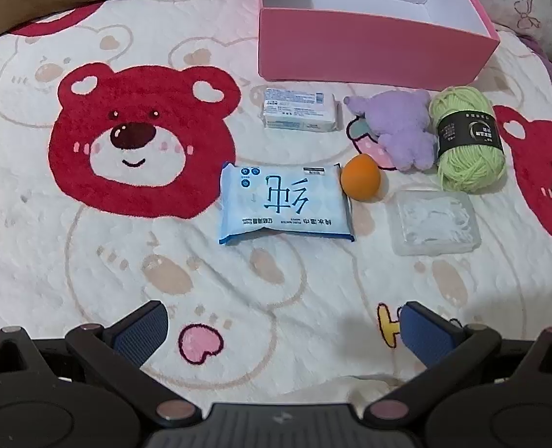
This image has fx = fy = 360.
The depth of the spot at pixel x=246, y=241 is 34.4 centimetres.
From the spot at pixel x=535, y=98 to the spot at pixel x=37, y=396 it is 64.5 centimetres.
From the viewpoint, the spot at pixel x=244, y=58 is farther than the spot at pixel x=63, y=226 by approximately 9.4 centimetres.
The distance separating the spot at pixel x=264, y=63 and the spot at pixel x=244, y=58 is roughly 6.3 centimetres.
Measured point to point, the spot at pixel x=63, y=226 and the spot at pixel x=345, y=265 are 28.8 centimetres apart.
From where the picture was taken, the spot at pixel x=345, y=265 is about 34.4 centimetres away.
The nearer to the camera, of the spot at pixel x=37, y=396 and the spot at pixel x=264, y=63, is the spot at pixel x=37, y=396.
